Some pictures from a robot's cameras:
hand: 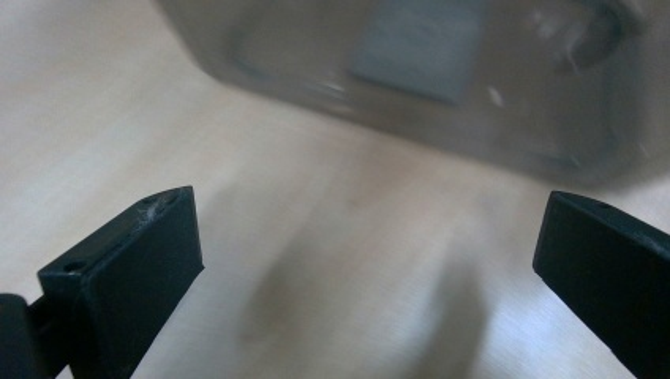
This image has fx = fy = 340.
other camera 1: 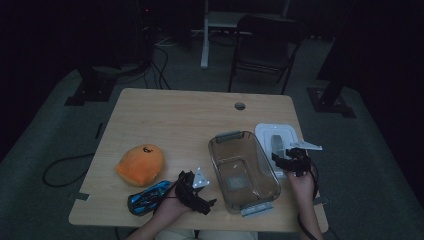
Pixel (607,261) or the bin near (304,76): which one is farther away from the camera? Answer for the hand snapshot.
bin near (304,76)
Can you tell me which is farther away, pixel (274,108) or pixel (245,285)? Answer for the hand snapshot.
pixel (274,108)
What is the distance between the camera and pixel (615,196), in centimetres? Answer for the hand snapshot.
12.9
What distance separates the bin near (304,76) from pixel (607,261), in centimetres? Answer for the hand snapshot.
13.0
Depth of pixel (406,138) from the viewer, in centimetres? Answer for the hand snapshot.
14.2
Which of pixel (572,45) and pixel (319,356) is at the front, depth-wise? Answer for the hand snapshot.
pixel (319,356)
